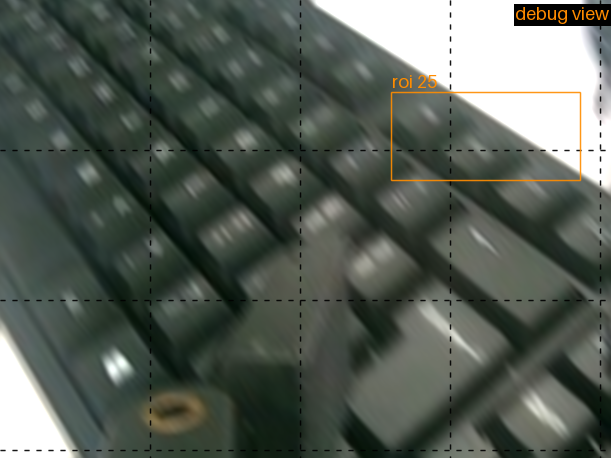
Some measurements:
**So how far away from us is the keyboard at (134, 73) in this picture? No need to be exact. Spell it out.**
Twenty-three centimetres

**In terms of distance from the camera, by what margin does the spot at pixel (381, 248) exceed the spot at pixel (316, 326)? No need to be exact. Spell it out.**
Eight centimetres

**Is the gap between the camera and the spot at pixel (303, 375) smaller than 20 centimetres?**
Yes

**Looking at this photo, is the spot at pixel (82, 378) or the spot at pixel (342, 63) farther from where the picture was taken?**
The spot at pixel (342, 63)

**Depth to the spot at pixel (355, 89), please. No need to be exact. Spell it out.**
Twenty centimetres

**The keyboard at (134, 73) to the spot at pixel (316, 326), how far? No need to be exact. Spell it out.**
Seventeen centimetres

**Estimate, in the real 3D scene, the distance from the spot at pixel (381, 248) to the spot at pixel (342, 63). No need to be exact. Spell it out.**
Seven centimetres

